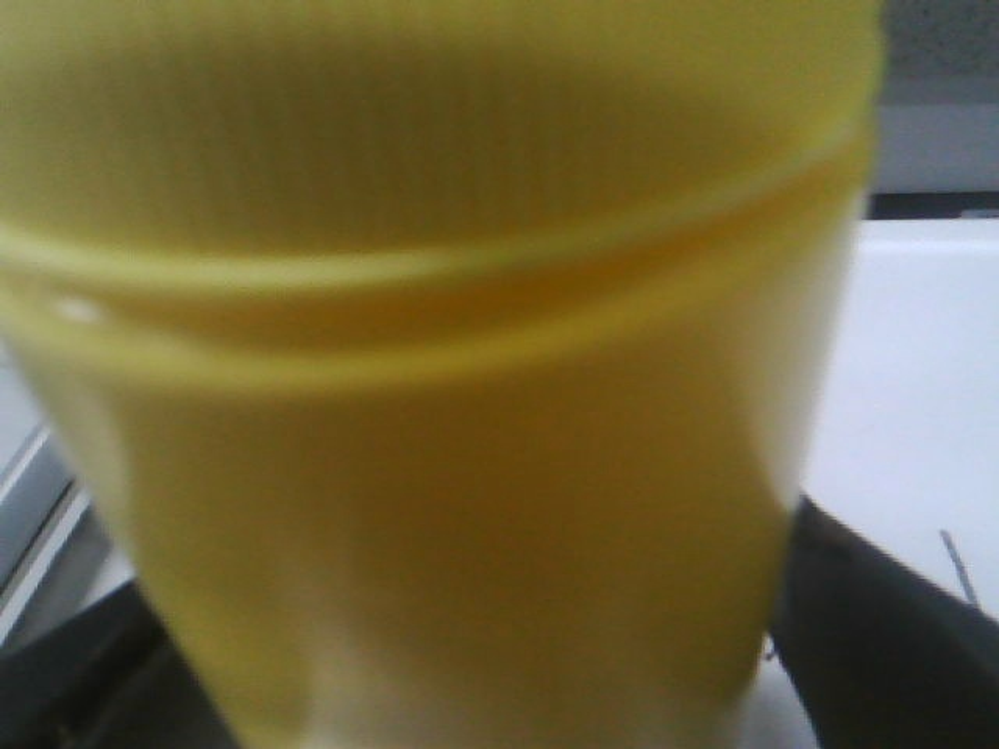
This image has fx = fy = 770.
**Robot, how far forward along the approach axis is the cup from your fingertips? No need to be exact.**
0.07 m.

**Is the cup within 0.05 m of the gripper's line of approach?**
Yes.

